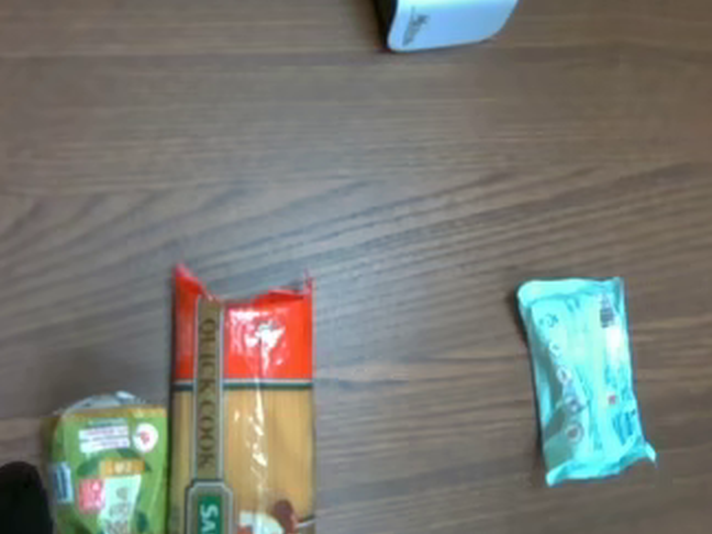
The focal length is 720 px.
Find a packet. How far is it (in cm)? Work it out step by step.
Position in the image: (572, 308)
Opposite edges: (570, 279), (603, 474)
Apparent span = √((603 − 570)² + (474 − 279)²) = 198 px
Actual span ≈ 13.2 cm
Depth = focal length × actual span ÷ apparent span = 720 × 13.2 ÷ 198 = 48.0 cm
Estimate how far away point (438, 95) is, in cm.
50.6
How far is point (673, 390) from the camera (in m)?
0.513
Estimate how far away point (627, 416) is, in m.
0.483
